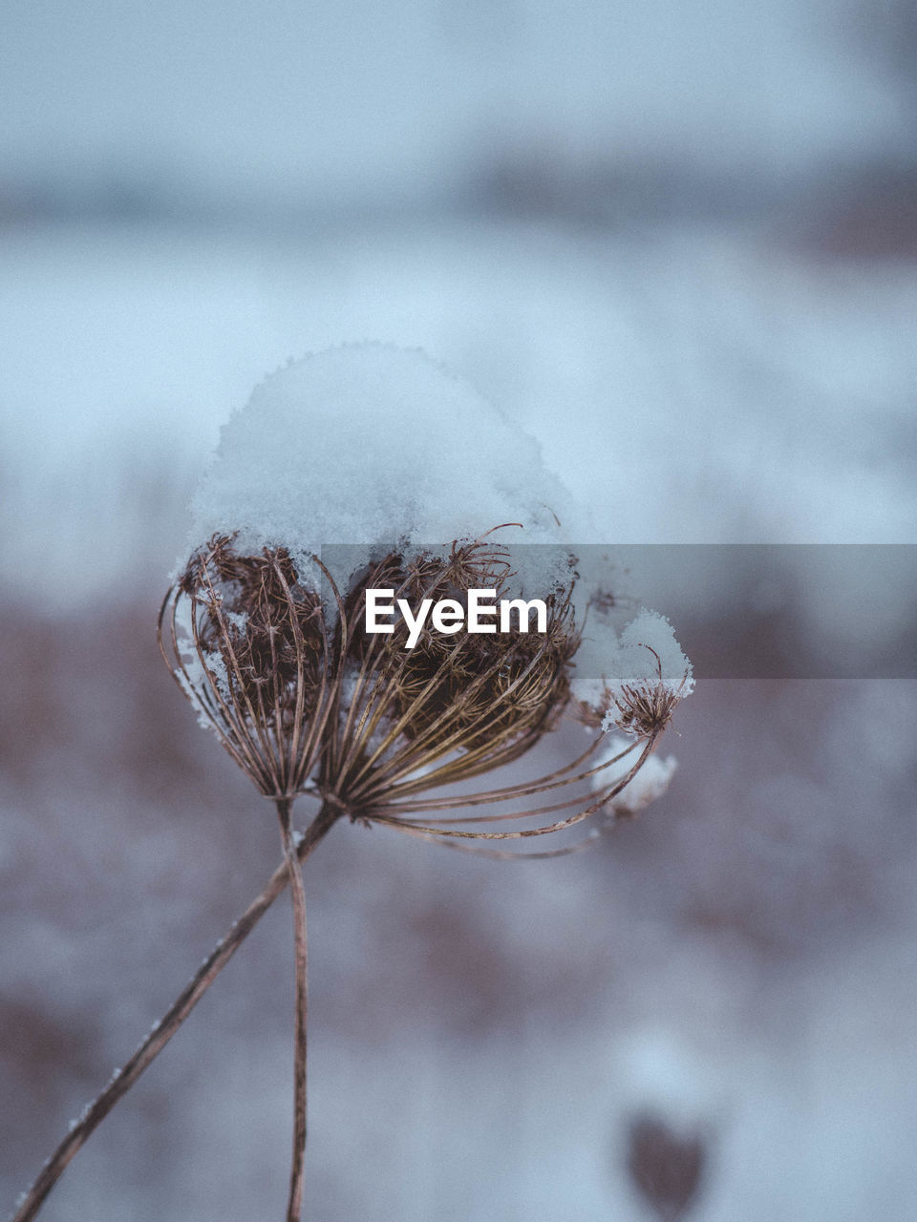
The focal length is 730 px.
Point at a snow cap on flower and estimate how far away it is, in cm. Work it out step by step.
Position in the image: (372, 461)
Opposite edges: (214, 461), (541, 461)
Apparent size = 541 − 214 = 327 px
True size ≈ 4.0 cm
Distance from the camera = focal length × true size / apparent size = 730 × 4.0 / 327 = 8.9 cm
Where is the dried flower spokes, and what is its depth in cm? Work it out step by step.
Position in the image: (402, 693)
Opposite edges: (160, 638), (655, 737)
Apparent size = √((655 − 160)² + (737 − 638)²) = 505 px
True size ≈ 6.3 cm
Distance from the camera = focal length × true size / apparent size = 730 × 6.3 / 505 = 9.1 cm
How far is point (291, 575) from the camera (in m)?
0.089
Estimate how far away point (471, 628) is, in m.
0.089
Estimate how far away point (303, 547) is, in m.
0.087
